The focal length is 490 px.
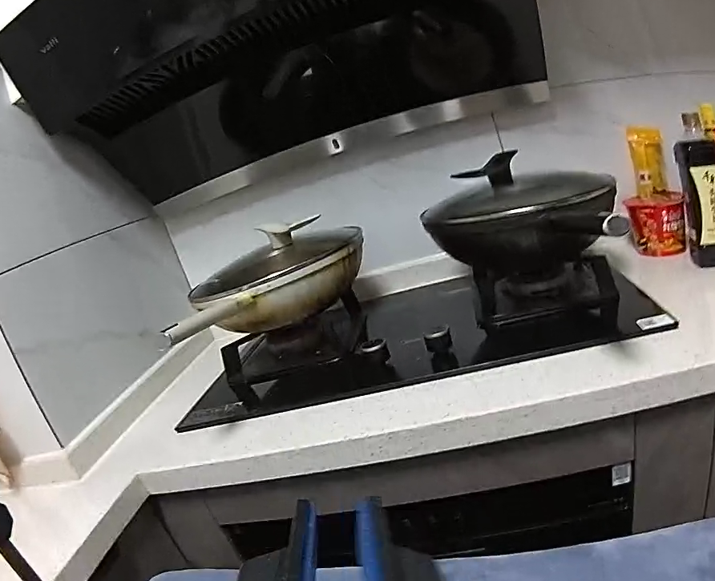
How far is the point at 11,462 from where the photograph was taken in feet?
2.267

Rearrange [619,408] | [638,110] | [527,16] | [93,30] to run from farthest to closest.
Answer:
[638,110] > [527,16] > [93,30] > [619,408]

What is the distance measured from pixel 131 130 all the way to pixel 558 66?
2.869ft

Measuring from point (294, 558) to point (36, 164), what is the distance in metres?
0.942

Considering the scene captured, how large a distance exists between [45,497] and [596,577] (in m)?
0.780

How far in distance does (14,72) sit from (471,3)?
31.75 inches

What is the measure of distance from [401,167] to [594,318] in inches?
21.40

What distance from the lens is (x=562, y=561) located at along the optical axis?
1.170ft

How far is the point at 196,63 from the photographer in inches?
31.24

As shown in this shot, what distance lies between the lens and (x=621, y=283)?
731 millimetres

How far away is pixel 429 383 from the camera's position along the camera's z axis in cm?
62.9

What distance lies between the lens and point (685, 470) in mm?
513

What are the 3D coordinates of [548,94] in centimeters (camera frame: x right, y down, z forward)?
(37.7, -40.9, 89.5)

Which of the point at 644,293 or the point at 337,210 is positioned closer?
the point at 644,293

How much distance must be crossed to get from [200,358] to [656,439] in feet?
3.026

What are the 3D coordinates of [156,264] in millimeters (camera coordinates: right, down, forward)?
(-454, -72, 1076)

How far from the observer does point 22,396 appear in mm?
643

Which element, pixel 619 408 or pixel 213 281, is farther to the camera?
pixel 213 281

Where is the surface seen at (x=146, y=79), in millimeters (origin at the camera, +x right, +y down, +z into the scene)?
(-358, -390, 769)

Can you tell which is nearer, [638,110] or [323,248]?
[323,248]

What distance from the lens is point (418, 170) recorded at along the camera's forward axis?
1.032 metres

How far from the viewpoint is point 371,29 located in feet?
2.646

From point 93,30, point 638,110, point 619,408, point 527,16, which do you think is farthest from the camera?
point 638,110
